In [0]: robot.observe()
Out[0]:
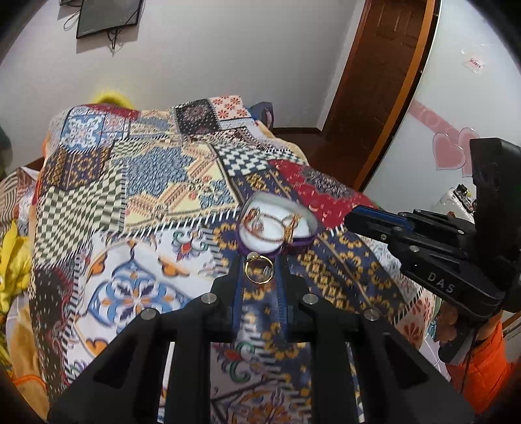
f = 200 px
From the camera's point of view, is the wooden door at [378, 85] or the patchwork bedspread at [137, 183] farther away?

The wooden door

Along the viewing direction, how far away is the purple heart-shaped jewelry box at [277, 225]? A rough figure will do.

Approximately 0.24 m

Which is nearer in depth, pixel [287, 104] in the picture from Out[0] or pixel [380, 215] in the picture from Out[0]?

Pixel [380, 215] in the picture from Out[0]

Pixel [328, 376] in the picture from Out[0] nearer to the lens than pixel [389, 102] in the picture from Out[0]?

Yes

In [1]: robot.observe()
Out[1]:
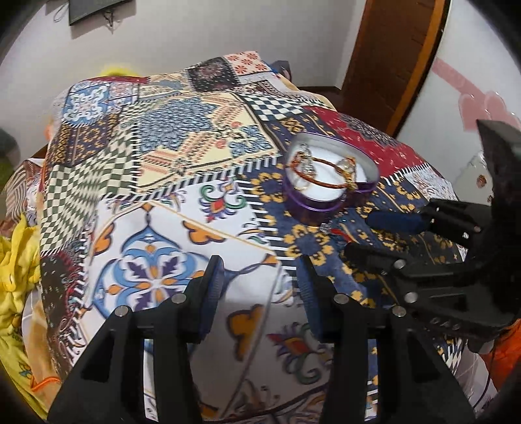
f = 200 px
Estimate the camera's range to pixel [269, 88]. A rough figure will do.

Approximately 0.52 m

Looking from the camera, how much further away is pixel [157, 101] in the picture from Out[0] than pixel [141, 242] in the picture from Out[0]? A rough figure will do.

Approximately 0.85 m

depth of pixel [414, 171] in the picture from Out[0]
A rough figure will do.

Approximately 0.87 m

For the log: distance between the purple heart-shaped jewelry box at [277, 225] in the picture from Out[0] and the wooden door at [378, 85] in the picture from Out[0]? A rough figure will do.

Approximately 1.88 m

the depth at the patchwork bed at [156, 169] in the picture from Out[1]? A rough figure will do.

Approximately 0.20 m

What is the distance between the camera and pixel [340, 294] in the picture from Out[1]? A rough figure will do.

Approximately 0.08 m

